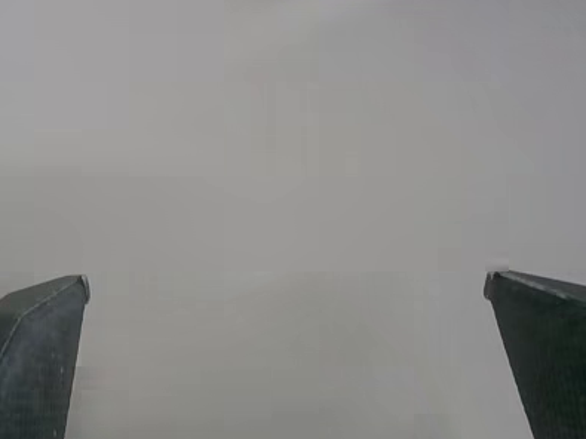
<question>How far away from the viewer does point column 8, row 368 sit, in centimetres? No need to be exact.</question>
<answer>6 centimetres</answer>
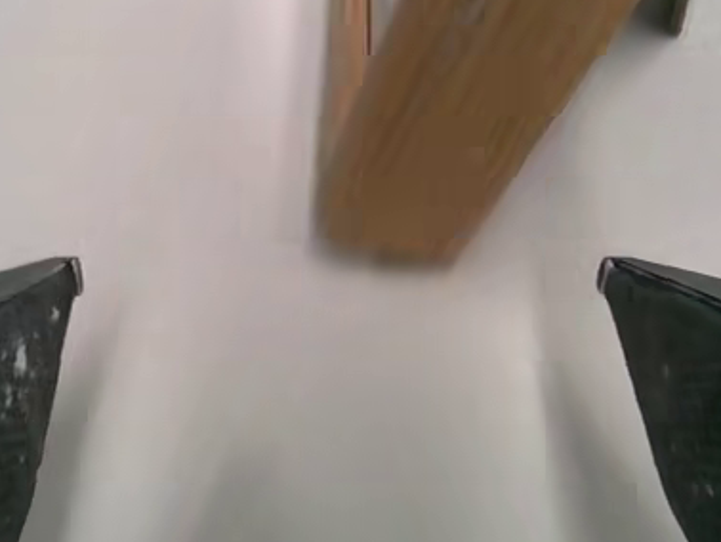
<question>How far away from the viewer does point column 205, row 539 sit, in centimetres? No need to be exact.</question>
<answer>11 centimetres</answer>
